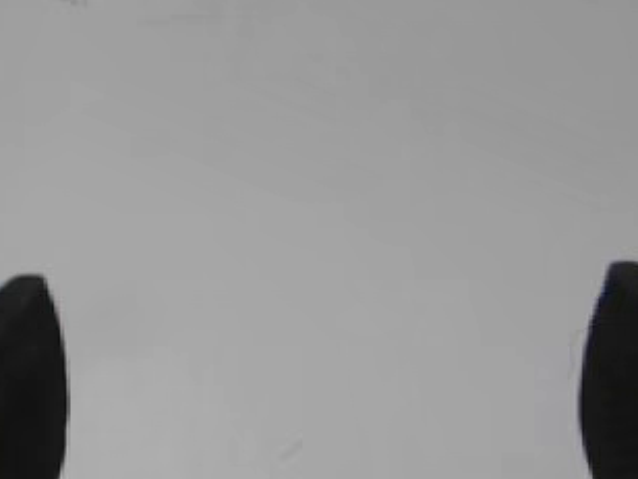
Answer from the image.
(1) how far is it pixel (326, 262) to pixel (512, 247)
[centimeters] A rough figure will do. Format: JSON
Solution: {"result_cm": 7}
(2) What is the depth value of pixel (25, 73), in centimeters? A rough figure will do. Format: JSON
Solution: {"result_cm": 42}
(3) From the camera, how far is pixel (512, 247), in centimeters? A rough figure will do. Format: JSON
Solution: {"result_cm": 36}
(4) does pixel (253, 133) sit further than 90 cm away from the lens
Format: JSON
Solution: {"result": false}
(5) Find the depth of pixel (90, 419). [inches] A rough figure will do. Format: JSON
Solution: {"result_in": 13}
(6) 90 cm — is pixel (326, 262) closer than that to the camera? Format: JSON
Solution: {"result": true}
